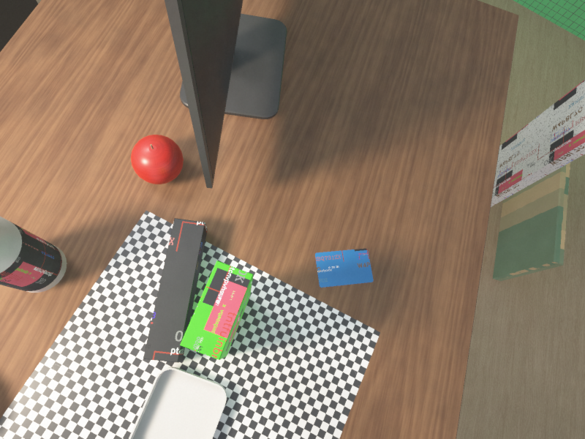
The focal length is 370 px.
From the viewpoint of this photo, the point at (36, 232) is 54.2 cm away.
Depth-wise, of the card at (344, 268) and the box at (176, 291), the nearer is the box.
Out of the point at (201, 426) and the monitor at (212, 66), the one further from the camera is the point at (201, 426).
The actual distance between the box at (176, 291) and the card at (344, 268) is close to 25.0 cm.
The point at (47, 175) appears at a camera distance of 57.0 cm.
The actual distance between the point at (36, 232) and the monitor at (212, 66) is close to 36.8 cm.
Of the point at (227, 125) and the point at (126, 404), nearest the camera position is the point at (126, 404).
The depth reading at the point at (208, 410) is 49.3 cm.
